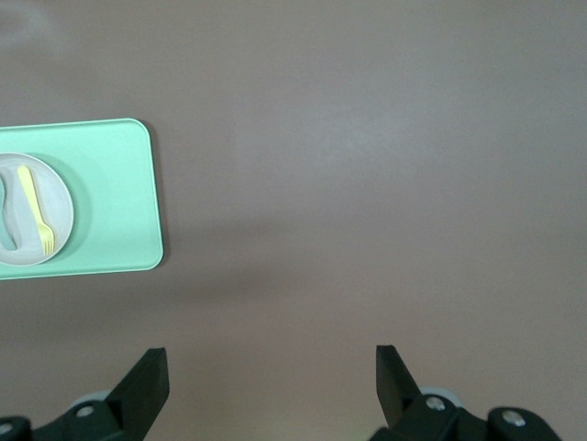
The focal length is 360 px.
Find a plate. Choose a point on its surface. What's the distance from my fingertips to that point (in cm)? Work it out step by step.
Where the fingertips would meet: pixel (272, 351), depth ≈ 16.4 cm
Plate: pixel (57, 196), depth ≈ 62.1 cm
Forward = object depth - fingertip depth = 62.1 - 16.4 = 45.7 cm
Right of the fingertips ≈ -41.0 cm
Down from the fingertips ≈ -10.5 cm
Distance = √(forward² + right² + down²) = √(45.7² + (-41.0)² + (-10.5)²) = 62.3 cm
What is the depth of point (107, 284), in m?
0.650
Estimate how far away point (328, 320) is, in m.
0.658
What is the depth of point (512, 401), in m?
0.678
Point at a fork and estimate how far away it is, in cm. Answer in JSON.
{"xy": [38, 211], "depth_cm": 62.3}
